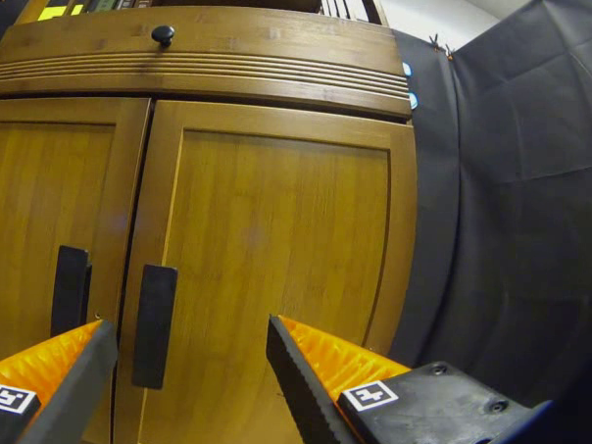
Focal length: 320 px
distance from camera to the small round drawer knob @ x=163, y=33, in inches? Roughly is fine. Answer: 10 inches
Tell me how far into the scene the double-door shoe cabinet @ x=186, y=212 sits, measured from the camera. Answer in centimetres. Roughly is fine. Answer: 27 centimetres
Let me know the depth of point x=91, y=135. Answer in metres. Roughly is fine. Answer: 0.26 metres
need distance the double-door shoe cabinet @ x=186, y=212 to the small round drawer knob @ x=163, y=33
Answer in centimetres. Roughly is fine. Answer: 23 centimetres
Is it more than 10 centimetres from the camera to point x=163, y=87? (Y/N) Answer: Y
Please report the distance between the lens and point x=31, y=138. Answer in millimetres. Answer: 239 millimetres
